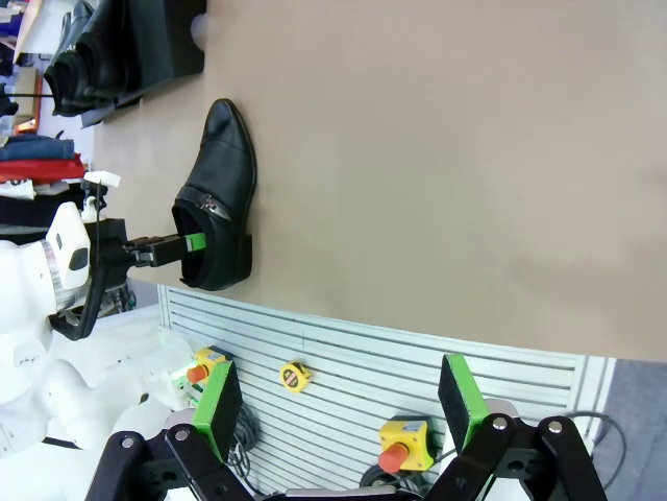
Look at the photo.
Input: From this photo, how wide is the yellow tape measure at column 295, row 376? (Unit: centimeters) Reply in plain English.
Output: To fit around the yellow tape measure at column 295, row 376, the fingers should spread 5.8 cm.
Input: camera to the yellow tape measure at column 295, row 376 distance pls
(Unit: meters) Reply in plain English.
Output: Along the camera's viewing axis, the yellow tape measure at column 295, row 376 is 0.703 m out.
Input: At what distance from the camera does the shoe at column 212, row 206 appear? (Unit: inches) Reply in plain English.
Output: From the lens, the shoe at column 212, row 206 is about 18.9 in away.
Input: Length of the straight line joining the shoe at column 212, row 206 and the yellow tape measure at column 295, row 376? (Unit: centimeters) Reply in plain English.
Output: Going straight from the shoe at column 212, row 206 to the yellow tape measure at column 295, row 376 covers 38.0 cm.
